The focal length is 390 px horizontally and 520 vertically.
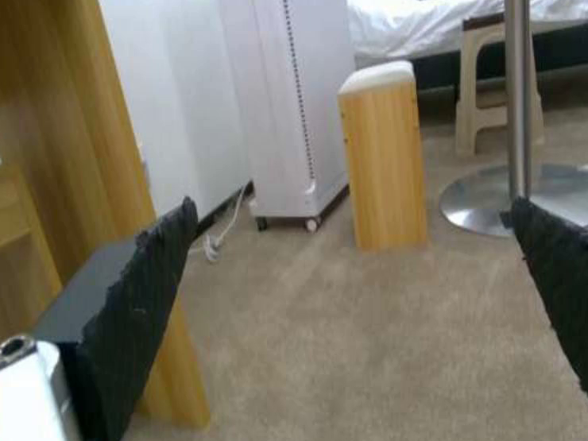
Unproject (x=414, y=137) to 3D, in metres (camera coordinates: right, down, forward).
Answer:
(0.351, -0.185, 1.096)

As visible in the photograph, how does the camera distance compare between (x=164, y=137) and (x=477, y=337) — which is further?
(x=164, y=137)

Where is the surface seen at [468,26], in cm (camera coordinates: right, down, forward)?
(77.4, -64.8, 163.8)

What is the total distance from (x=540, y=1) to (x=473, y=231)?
4.018ft

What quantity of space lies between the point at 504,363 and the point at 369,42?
1789mm

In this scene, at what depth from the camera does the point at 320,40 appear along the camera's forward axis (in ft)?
4.678

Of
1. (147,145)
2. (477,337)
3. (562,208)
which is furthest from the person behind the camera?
(147,145)

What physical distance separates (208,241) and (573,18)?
185.2 cm

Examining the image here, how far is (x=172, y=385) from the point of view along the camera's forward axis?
32.27 inches

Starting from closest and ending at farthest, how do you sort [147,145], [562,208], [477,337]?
[477,337], [562,208], [147,145]

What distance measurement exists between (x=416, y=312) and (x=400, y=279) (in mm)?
143

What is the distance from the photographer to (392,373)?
0.792m

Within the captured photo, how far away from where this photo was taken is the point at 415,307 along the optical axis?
939 mm

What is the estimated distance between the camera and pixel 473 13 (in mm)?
1911

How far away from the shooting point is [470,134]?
1.665 metres

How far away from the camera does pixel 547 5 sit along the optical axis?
175.2cm

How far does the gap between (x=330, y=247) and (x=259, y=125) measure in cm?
43.4

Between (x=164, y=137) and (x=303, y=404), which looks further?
(x=164, y=137)

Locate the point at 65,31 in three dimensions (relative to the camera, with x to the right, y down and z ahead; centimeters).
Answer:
(-36.1, -22.5, 63.3)

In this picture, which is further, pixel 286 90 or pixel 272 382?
pixel 286 90

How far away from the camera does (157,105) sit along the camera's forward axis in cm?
153.3

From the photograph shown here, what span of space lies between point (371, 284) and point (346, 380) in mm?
306

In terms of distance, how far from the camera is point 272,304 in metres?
1.134
